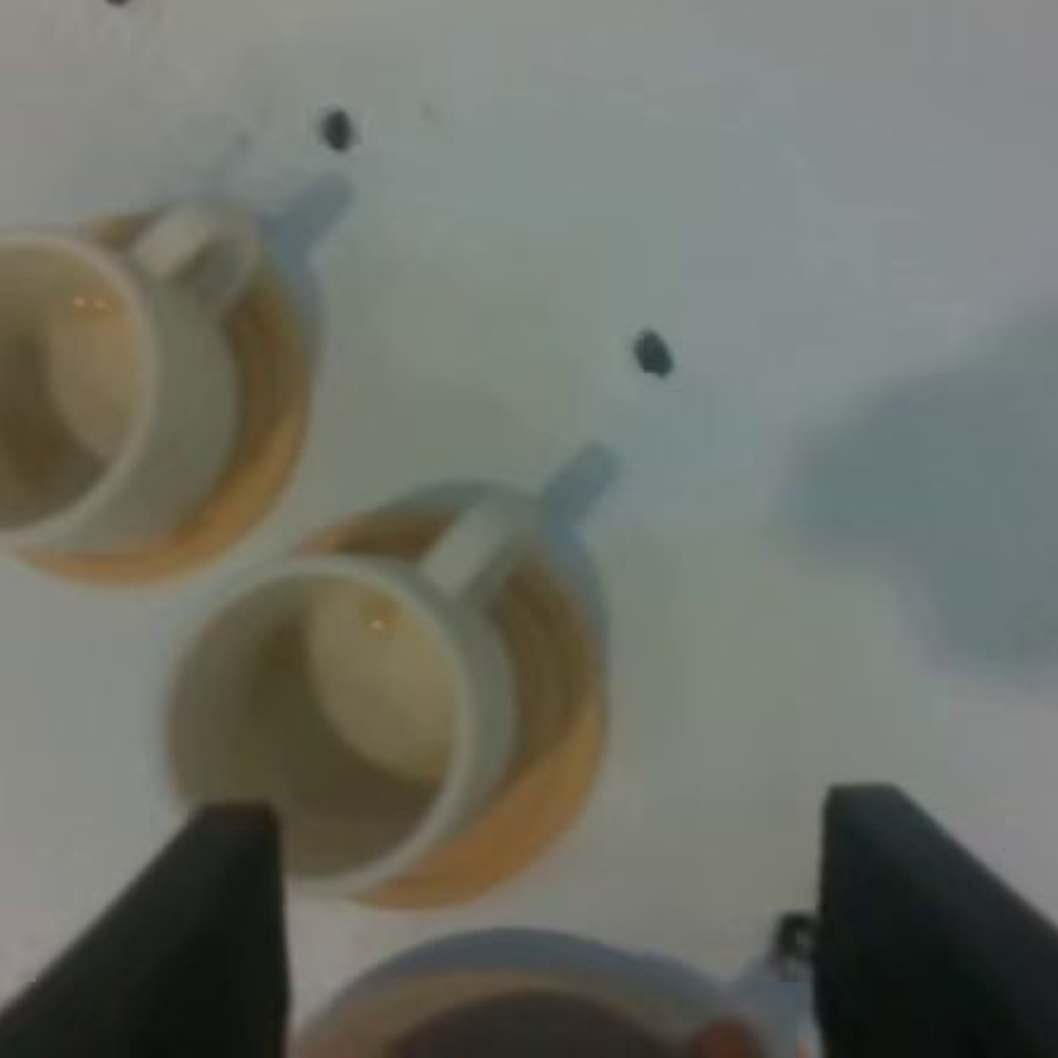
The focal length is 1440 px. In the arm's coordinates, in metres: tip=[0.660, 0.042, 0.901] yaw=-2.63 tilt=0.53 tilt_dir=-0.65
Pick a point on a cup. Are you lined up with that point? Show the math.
Cup: pixel (60, 379)
Spot straight below the gripper: (665, 728)
Offset right in the image ≈ -0.117 m
Offset up in the image ≈ 0.066 m
Image right, in the arm's axes = (cos(yaw), sin(yaw)) = (cos(-2.63), sin(-2.63)) = (-0.872, -0.490)
Image up, in the arm's axes = (-sin(yaw), cos(yaw)) = (0.490, -0.872)
Move = offset right × image right + offset up × image up = -0.117 × (-0.872, -0.490) + 0.066 × (0.490, -0.872) = (0.134, 0.000) m
Goal = tip + move = (0.660, 0.042) + (0.134, 0.000) = (0.794, 0.042) m
Length of the move = √(0.134² + 0.000²) = 0.134 m
Lined up (within 0.02 m)? 0.134 ≥ 0.02, so no
